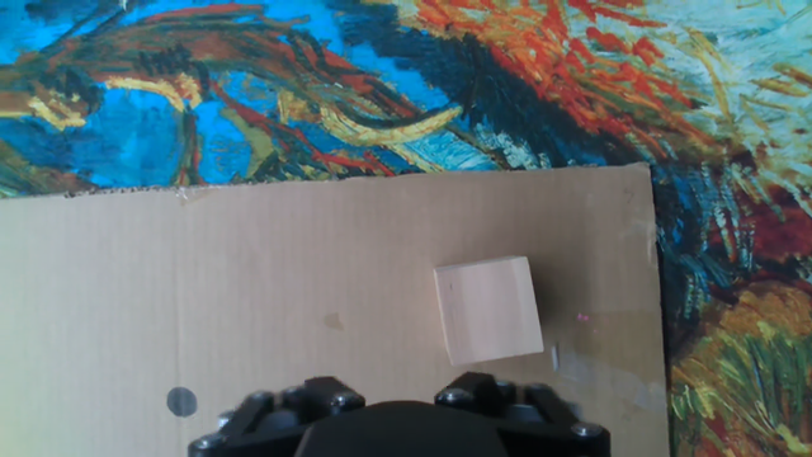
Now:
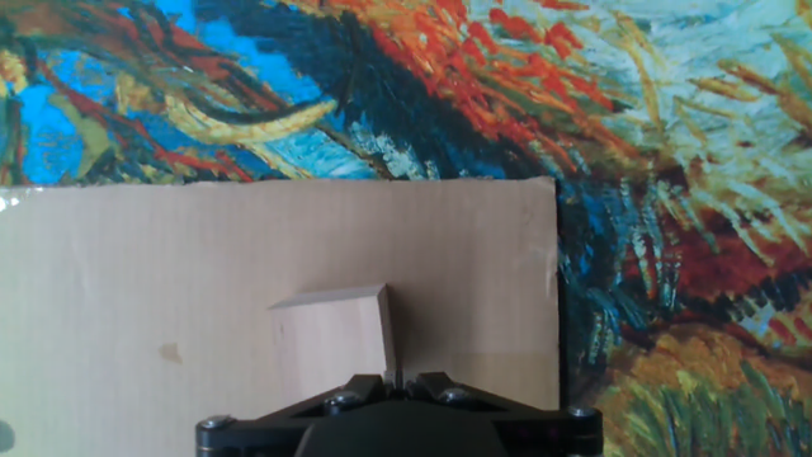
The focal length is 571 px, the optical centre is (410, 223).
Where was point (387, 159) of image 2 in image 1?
[507, 153]
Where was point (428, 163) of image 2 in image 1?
[541, 155]
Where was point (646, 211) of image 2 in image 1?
[723, 188]
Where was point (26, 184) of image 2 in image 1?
[202, 184]
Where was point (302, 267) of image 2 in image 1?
[440, 245]
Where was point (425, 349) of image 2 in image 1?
[548, 311]
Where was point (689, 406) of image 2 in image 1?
[770, 351]
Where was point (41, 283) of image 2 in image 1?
[218, 268]
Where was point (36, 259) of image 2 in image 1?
[213, 247]
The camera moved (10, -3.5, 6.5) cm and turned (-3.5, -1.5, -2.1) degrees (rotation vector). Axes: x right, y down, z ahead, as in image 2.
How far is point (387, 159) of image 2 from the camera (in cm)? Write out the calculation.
Same point in image 1: (507, 153)
Lens distortion: small
Without the rotation = (507, 153) rotated by (3.5, 1.5, 2.1) degrees = (527, 121)
Disparity in x = 527 − 387 = 140 px
Pixels from centre = 527 − 410 = 117 px
Depth = (focal length × move right − pixels from centre × move ahead) / disparity = (571 × 10 − 117 × 6.5) / 140 = (5710 − 760.5) / 140 = 4949.5 / 140 = 35.4 cm
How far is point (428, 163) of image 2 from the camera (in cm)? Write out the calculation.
Same point in image 1: (541, 155)
Lens distortion: small
Without the rotation = (541, 155) rotated by (3.5, 1.5, 2.1) degrees = (561, 124)
Disparity in x = 561 − 428 = 133 px
Pixels from centre = 561 − 410 = 151 px
Depth = (focal length × move right − pixels from centre × move ahead) / disparity = (571 × 10 − 151 × 6.5) / 133 = (5710 − 981.5) / 133 = 4728.5 / 133 = 35.6 cm
